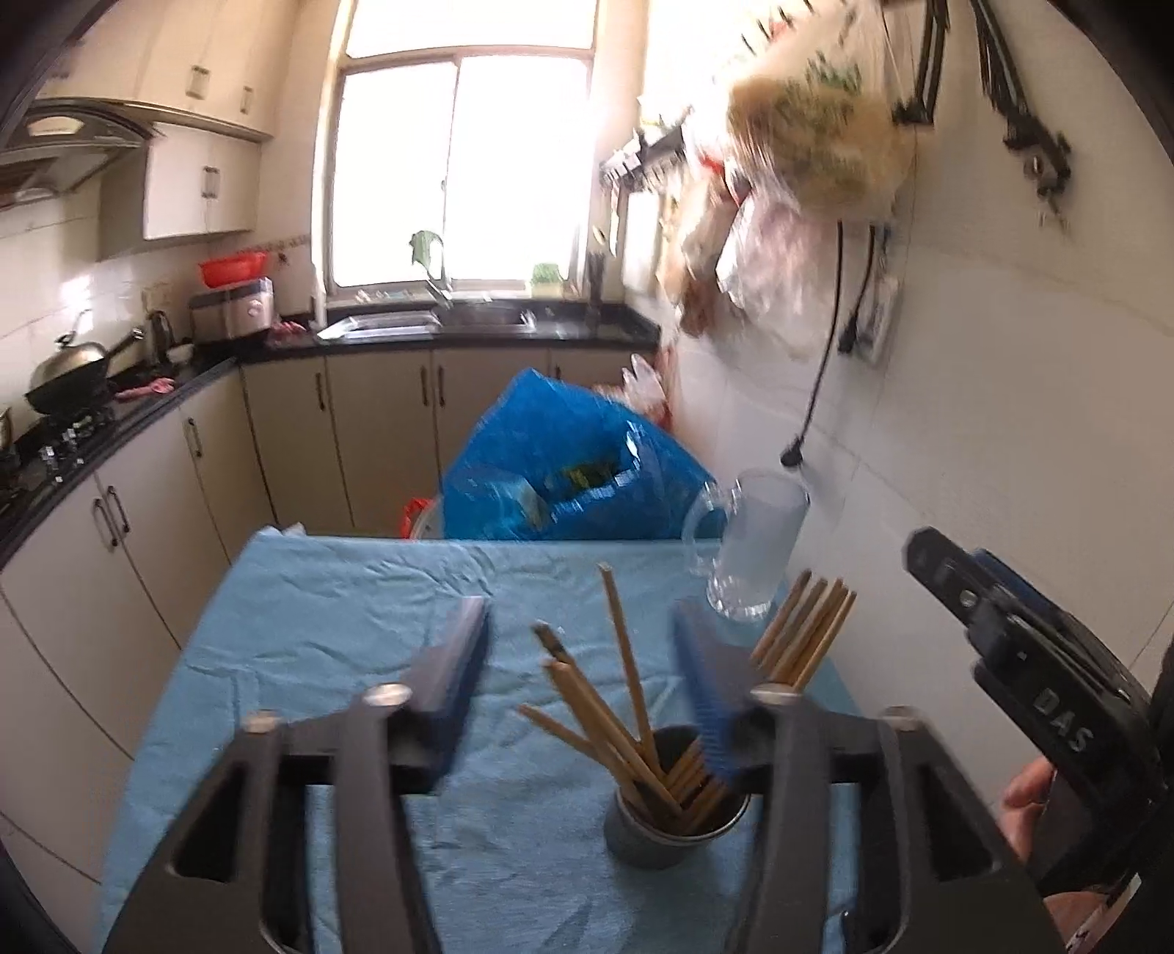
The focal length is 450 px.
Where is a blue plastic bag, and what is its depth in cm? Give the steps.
Pixel: (556, 461)
Edge pixels: (461, 455), (690, 455)
Apparent size = 690 - 461 = 229 px
True size ≈ 39.4 cm
Distance from the camera = focal length · true size / apparent size = 450 · 39.4 / 229 = 77.4 cm
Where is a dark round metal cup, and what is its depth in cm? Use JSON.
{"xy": [637, 842], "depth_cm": 21.1}
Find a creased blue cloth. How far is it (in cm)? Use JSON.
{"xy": [312, 621], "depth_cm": 40.2}
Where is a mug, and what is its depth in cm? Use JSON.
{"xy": [768, 505], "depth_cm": 40.4}
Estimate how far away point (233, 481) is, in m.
1.201
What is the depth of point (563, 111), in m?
1.406
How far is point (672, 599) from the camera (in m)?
0.493
